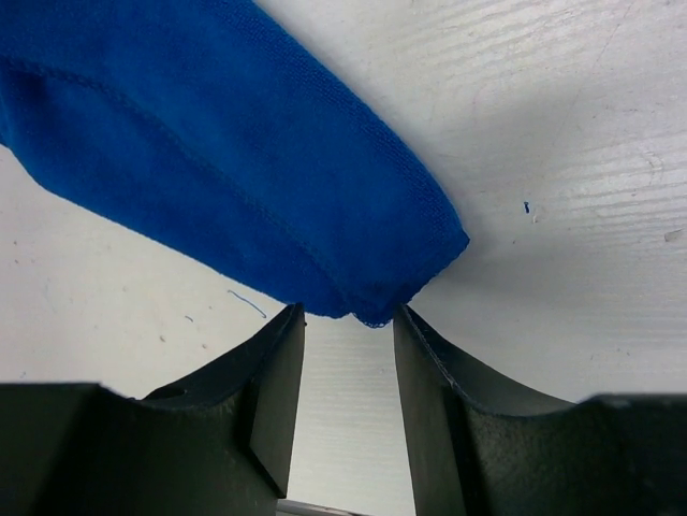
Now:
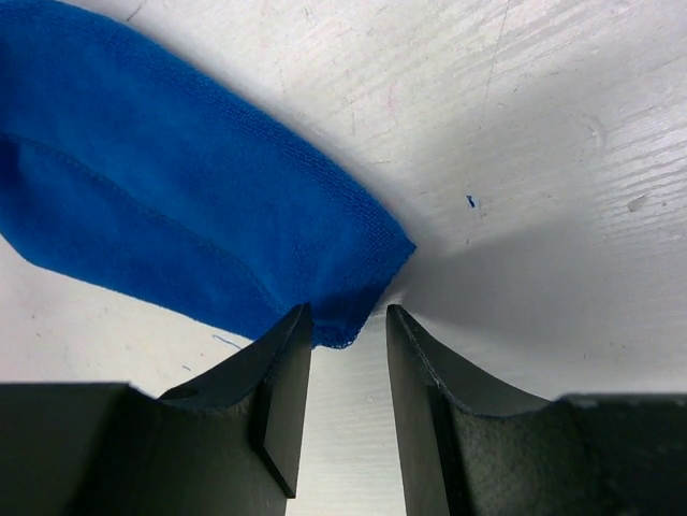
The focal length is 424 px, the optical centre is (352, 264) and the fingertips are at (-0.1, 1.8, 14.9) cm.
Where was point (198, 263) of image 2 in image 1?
[234, 219]
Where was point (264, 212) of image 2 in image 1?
[325, 180]
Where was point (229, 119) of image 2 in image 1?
[313, 85]
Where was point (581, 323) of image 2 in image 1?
[596, 329]
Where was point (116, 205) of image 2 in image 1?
[156, 146]
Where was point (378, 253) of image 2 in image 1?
[443, 236]
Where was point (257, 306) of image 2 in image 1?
[292, 270]
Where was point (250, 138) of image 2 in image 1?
[331, 107]
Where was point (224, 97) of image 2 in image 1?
[311, 62]
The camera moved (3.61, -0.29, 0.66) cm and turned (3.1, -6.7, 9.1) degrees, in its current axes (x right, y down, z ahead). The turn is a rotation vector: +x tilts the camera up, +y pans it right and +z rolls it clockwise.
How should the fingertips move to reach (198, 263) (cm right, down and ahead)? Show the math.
Match in image 1: (234, 219)
Lens distortion: small
Without the rotation = (234, 219) rotated by (-3.1, 6.7, -9.1) degrees = (282, 258)
Disparity in x = 282 − 198 = 84 px
Pixels from centre = 282 − 352 = -70 px
Depth = (focal length × move right − pixels from centre × move ahead) / disparity = (424 × 3.61 − (-70) × 0.66) / 84 = (1530.64 − (-46.2)) / 84 = 1576.84 / 84 = 18.8 cm
Right of the camera = (x − centre x) × depth / focal length = (198 − 352) × 18.8 / 424 = -6.8 cm
Down from the camera = (y − centre y) × depth / focal length = (263 − 264) × 18.8 / 424 = 0.0 cm
From the fingertips = (right, down, depth) − fingertips = (-6.8, 0.0, 18.8) − (-0.1, 1.8, 14.9) = (-6.7, -1.8, 3.9) cm
Between the fingers? no
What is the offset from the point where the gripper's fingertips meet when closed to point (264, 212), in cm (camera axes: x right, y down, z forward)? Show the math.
Match in image 1: (325, 180)
Lens distortion: small
Without the rotation = (325, 180) rotated by (-3.1, 6.7, -9.1) degrees = (363, 205)
Disparity in x = 363 − 264 = 99 px
Pixels from centre = 363 − 352 = 11 px
Depth = (focal length × move right − pixels from centre × move ahead) / disparity = (424 × 3.61 − 11 × 0.66) / 99 = (1530.64 − 7.26) / 99 = 1523.38 / 99 = 15.4 cm
Right of the camera = (x − centre x) × depth / focal length = (264 − 352) × 15.4 / 424 = -3.2 cm
Down from the camera = (y − centre y) × depth / focal length = (212 − 264) × 15.4 / 424 = -1.9 cm
From the fingertips = (right, down, depth) − fingertips = (-3.2, -1.9, 15.4) − (-0.1, 1.8, 14.9) = (-3.1, -3.7, 0.5) cm
Between the fingers? no
